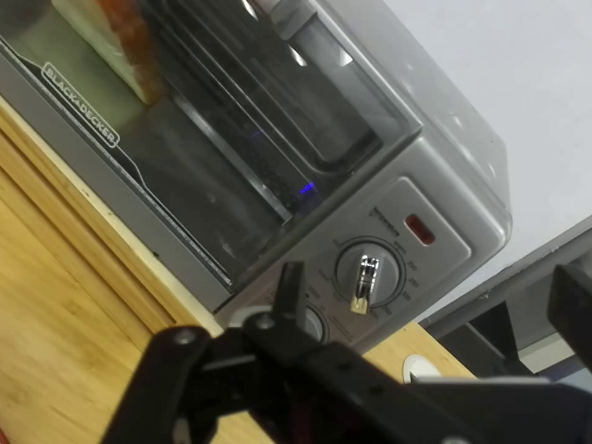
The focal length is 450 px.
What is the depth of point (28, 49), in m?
0.28
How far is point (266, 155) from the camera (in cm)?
40.3
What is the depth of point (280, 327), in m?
0.11
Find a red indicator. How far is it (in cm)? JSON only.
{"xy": [419, 230], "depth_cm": 25.1}
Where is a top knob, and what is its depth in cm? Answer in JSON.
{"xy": [366, 275], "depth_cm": 24.6}
